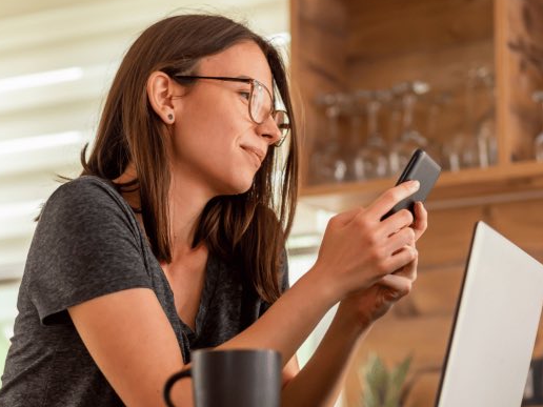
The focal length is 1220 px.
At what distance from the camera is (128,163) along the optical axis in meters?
1.79

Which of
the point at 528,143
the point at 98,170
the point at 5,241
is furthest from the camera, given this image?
the point at 5,241

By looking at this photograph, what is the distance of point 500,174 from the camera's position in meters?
2.77

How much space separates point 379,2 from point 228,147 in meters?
1.66

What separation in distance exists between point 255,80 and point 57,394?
547 mm

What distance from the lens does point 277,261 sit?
1892 millimetres

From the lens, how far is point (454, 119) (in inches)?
123

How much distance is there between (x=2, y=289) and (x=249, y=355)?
9.15 feet

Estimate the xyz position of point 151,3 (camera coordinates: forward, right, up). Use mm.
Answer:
(3644, -361, 599)

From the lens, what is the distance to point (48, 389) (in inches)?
60.4

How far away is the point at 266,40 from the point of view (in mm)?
1956

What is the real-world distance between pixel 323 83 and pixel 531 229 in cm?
66

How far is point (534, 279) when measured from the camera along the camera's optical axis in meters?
1.53

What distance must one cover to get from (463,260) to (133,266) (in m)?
1.76

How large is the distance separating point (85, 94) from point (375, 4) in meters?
0.95

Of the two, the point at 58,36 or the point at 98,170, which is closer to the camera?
the point at 98,170

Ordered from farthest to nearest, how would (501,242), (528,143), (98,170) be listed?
(528,143) > (98,170) > (501,242)

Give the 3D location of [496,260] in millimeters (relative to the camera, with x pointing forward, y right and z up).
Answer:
(1363, 252, -64)

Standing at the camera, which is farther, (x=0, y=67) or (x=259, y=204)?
(x=0, y=67)

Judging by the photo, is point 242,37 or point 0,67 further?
point 0,67

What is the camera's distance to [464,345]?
50.9 inches

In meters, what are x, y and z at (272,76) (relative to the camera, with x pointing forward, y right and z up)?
(1.89, 0.00, 0.20)

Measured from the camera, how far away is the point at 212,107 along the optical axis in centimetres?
176
